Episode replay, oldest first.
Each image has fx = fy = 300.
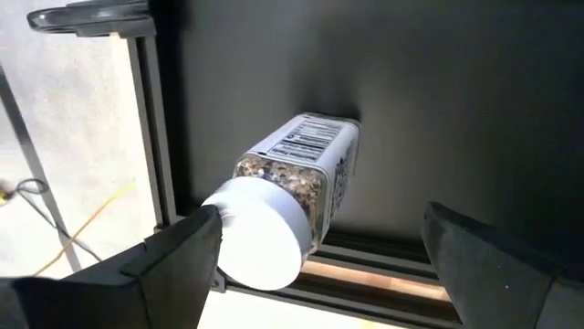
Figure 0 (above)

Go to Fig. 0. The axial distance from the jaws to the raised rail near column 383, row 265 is 10.5cm.
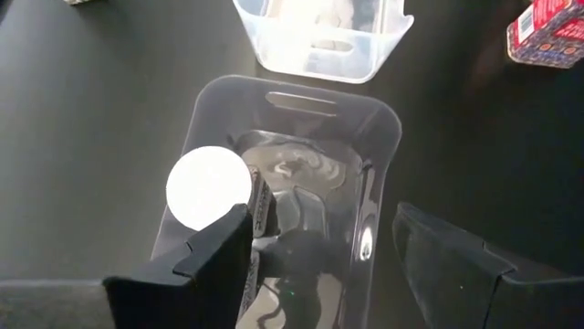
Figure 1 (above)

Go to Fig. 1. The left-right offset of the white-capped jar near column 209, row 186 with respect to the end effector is 5.6cm left.
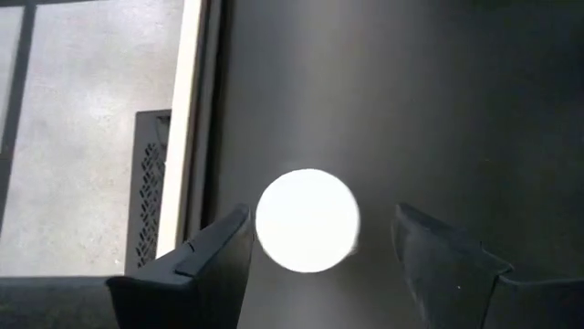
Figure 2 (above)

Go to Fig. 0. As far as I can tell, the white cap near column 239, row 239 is 11.4cm from the camera.
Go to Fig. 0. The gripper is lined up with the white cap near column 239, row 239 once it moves 3.1cm left and 1.0cm down.
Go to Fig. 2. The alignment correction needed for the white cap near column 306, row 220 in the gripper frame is 0.5cm left and 0.9cm down.
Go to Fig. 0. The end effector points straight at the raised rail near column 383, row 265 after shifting 6.3cm right and 10.3cm down.
